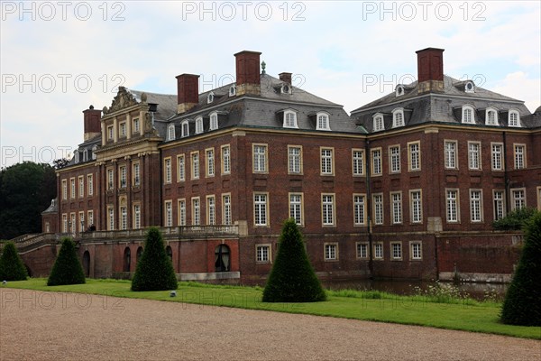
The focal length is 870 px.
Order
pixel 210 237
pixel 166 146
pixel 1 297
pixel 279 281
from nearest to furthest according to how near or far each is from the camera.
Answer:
pixel 279 281 < pixel 1 297 < pixel 210 237 < pixel 166 146

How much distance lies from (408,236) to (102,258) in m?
17.4

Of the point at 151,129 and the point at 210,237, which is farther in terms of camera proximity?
the point at 151,129

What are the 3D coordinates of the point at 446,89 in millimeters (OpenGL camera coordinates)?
(9179, 4719, -45156)

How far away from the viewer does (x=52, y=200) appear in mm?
71438

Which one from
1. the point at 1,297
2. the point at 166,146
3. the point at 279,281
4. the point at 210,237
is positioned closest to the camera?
the point at 279,281

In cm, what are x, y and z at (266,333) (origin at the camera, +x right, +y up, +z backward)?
(-8, -289, -1641)

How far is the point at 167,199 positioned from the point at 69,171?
16.0m

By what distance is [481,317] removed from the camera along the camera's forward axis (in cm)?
1817

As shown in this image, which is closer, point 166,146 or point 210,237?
point 210,237

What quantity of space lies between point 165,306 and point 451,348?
34.8 ft

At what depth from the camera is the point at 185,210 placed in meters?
47.5

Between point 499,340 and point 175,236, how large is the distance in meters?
28.6

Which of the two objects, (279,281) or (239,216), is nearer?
(279,281)

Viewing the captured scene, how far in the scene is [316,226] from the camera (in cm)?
4506

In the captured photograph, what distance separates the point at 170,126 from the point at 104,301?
25.3m

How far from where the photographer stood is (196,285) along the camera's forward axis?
3238cm

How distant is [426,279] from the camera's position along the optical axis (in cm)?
4181

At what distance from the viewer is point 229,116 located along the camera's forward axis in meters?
44.8

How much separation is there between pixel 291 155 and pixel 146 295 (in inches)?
740

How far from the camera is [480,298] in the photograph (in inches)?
1134

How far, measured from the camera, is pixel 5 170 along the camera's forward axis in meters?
77.4

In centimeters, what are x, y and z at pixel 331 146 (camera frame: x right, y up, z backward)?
(321, 178, -4569)
